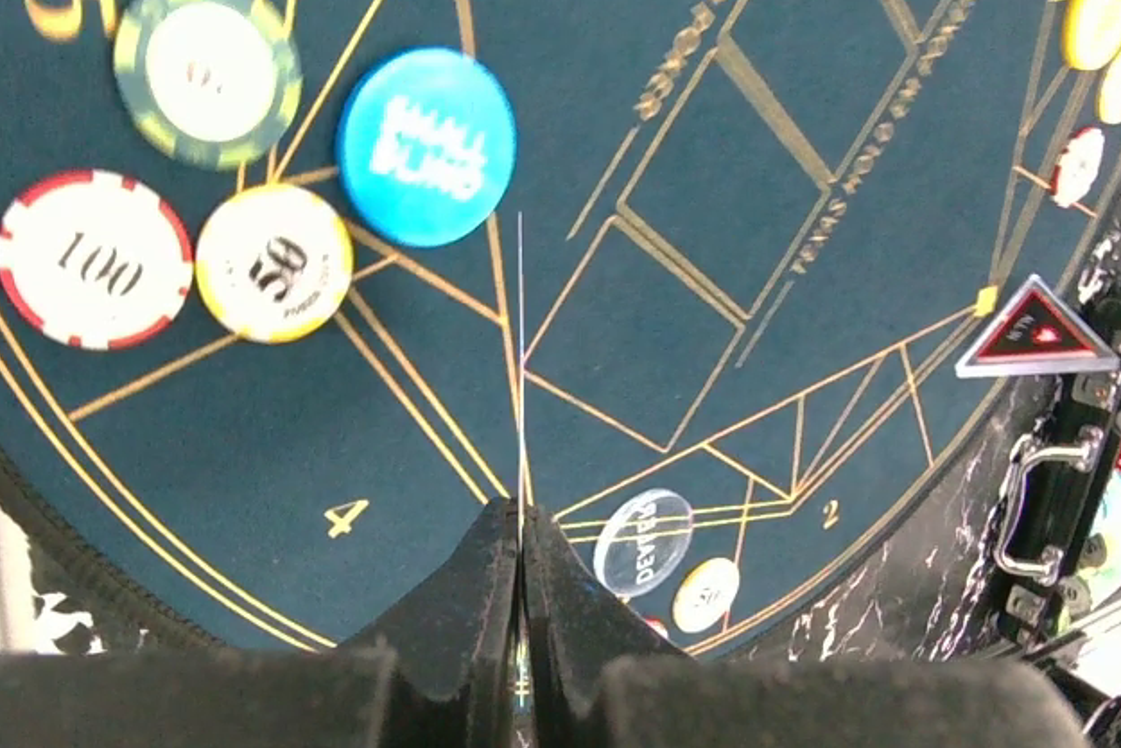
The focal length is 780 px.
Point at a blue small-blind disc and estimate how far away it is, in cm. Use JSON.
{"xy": [425, 146], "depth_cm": 20.5}
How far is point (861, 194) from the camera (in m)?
0.32
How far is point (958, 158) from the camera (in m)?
0.35
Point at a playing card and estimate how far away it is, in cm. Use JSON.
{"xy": [521, 345], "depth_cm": 25.6}
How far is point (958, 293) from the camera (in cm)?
39.2
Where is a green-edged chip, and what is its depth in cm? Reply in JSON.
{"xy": [207, 72], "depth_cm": 17.4}
